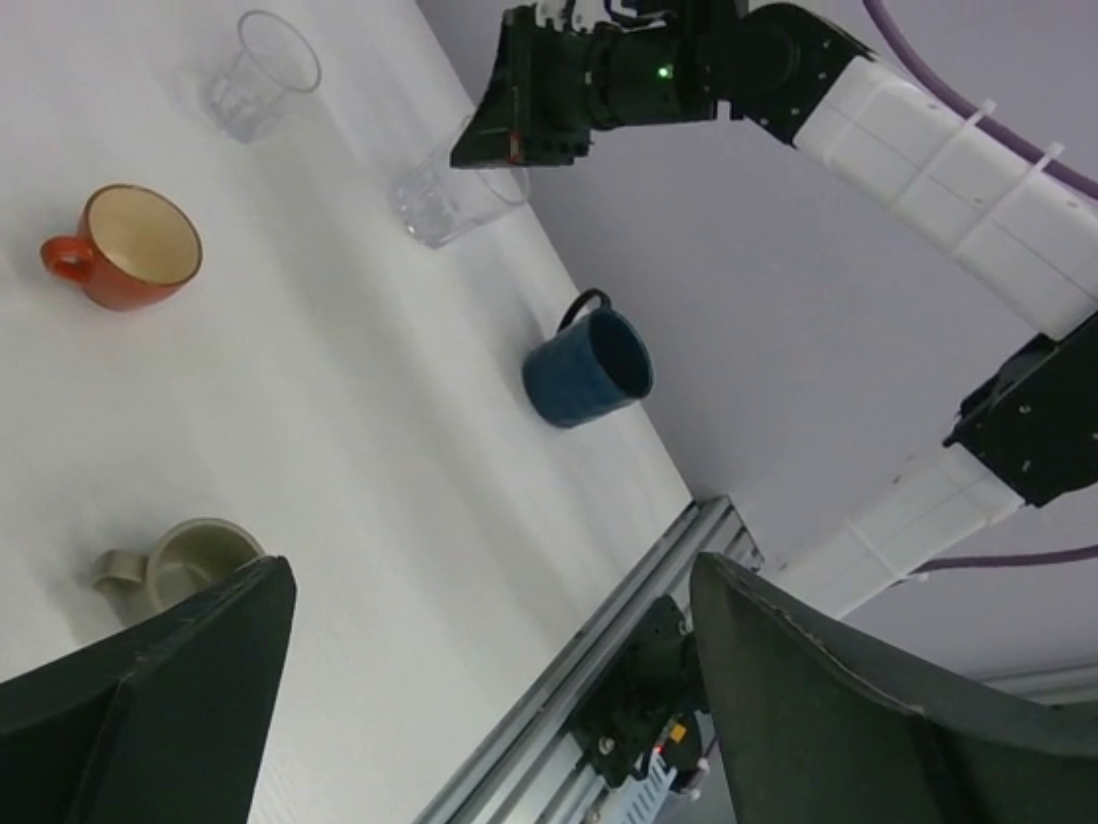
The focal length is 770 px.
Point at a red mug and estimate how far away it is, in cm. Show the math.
Position in the image: (133, 251)
Edge pixels: (85, 292), (172, 206)
Apparent span = √((172 - 85)² + (292 - 206)²) = 122 px
Actual span ≈ 7.0 cm
Depth = focal length × actual span / apparent span = 770 × 7.0 / 122 = 44.2 cm
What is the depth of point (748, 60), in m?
0.418
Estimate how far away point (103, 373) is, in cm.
44.1
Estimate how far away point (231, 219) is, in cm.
54.3
